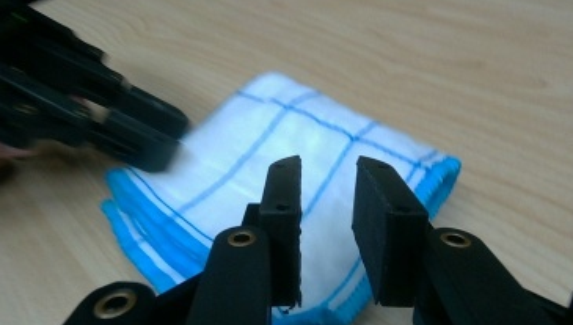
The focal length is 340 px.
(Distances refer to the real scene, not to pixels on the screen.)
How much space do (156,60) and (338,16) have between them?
0.170m

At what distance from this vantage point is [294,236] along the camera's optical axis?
7.7 cm

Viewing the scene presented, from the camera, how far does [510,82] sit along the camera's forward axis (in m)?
0.229

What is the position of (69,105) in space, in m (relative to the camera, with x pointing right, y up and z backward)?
(-0.100, 0.026, -0.160)

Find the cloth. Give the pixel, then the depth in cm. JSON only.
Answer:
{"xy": [253, 151], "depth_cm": 18.8}

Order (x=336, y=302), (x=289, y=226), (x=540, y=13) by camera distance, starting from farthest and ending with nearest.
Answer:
(x=540, y=13), (x=336, y=302), (x=289, y=226)

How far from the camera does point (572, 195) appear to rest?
16.7 cm

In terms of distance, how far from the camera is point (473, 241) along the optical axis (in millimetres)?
71

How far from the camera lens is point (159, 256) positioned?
6.50 inches

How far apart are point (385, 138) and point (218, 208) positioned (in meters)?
0.092

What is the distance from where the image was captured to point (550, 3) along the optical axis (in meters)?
0.288

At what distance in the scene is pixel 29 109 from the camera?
15.3 cm

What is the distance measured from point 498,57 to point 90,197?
0.295 m

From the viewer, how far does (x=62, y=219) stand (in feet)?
0.654

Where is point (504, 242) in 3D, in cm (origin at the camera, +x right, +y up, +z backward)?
(10.2, -3.8, -15.6)

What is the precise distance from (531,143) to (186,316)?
0.683 feet

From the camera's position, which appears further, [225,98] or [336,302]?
[225,98]

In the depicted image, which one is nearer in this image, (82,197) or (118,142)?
(118,142)
